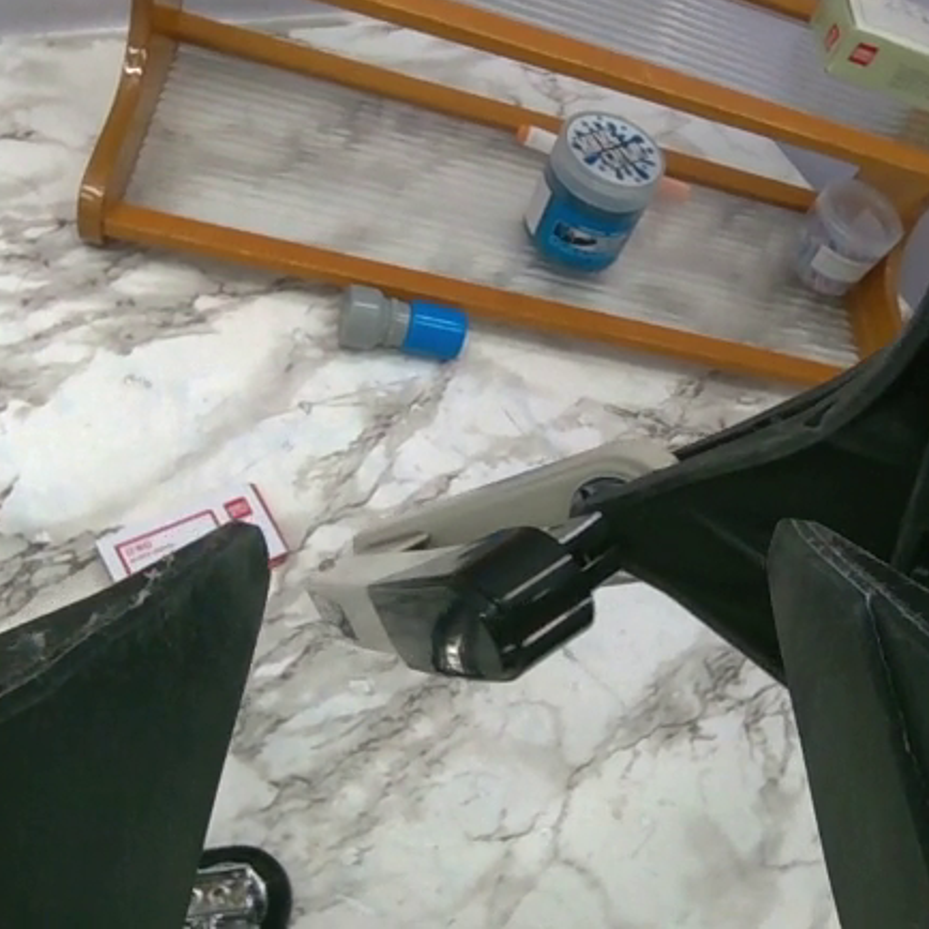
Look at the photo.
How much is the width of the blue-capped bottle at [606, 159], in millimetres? 61
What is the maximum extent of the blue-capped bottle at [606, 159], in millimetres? 92
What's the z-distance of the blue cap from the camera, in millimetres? 492
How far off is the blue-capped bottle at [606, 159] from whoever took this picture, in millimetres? 521
